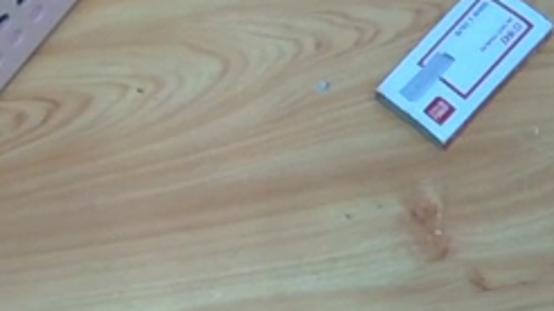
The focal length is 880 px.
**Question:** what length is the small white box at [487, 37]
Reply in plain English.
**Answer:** The estimated length of the small white box at [487, 37] is 6.9 cm.

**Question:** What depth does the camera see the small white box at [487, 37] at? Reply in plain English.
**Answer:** By my estimate, the small white box at [487, 37] is 37.0 cm from the camera.

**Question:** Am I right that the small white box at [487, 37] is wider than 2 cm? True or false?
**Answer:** True.

